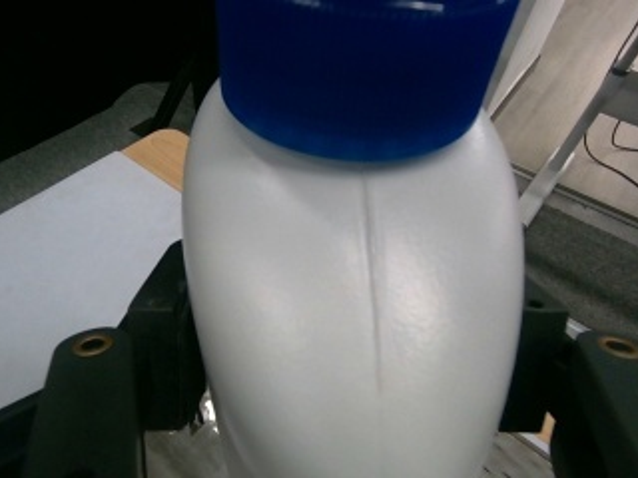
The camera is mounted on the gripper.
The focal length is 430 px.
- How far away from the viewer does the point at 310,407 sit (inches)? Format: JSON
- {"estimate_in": 2.4}
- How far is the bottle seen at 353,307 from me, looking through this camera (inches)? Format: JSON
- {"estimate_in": 2.5}
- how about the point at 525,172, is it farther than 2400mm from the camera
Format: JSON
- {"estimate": false}
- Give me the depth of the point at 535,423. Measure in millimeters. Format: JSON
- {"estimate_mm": 81}
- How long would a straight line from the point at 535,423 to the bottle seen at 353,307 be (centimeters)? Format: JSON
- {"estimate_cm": 4.5}
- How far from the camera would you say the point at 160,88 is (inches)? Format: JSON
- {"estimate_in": 65.8}
